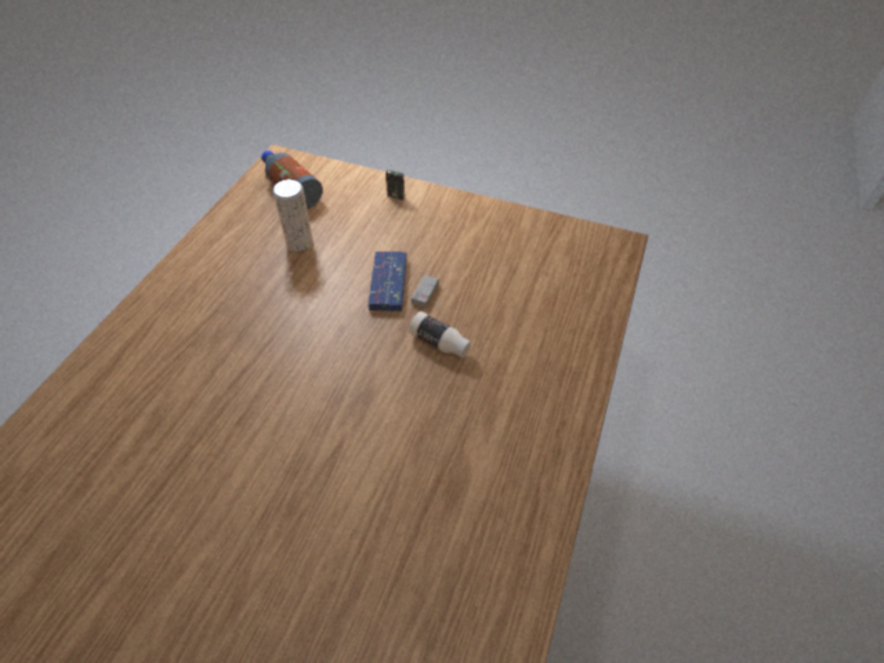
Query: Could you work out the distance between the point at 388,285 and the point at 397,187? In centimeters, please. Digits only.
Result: 26.8
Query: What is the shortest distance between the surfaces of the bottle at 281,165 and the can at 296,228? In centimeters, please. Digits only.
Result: 6.4
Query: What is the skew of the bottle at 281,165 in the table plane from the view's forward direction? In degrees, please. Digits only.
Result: 40
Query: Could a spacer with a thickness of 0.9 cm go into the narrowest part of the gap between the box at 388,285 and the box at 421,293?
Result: yes
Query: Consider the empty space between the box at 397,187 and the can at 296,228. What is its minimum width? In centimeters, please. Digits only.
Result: 19.3
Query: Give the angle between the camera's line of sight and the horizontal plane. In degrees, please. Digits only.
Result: 50
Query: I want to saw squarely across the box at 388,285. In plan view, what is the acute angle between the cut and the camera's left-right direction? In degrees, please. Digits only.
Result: 1
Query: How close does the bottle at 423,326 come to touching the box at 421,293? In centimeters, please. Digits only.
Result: 3.6
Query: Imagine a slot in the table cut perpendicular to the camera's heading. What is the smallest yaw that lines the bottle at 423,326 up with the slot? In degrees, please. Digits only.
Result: 34
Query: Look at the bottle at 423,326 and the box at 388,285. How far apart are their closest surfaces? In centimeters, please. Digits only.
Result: 4.7
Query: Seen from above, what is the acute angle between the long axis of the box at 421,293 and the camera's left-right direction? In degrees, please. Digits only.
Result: 68
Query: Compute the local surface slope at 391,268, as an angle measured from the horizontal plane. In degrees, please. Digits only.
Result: 0
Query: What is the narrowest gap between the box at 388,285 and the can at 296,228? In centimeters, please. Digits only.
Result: 13.0
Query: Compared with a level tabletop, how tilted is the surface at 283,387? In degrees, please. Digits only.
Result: 0
